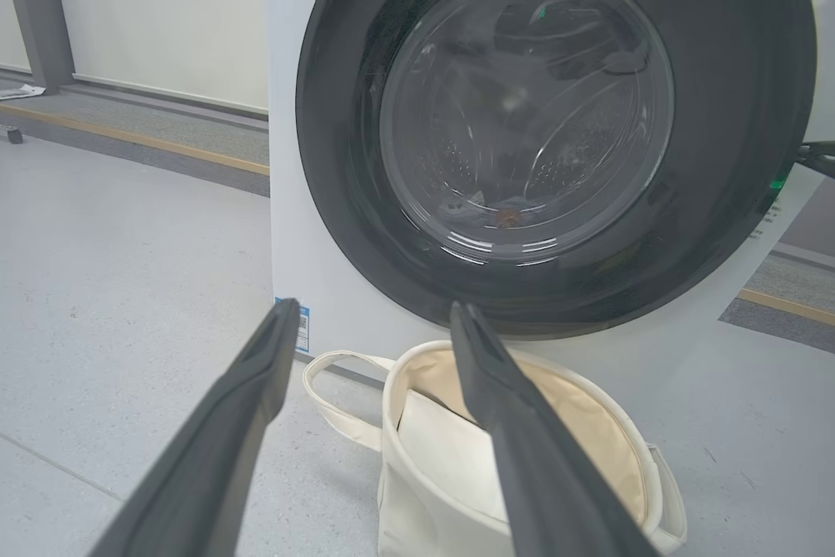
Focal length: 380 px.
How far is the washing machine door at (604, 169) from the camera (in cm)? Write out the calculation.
Physical span ≈ 46.4 cm
Endpoints: (304, 169), (779, 169)
Apparent span = 779 - 304 = 475 px
Distance from the camera = focal length × physical span / apparent span = 380 × 46.4 / 475 = 37.1 cm
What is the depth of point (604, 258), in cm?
41.8
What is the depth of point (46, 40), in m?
1.726
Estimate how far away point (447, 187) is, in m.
0.494
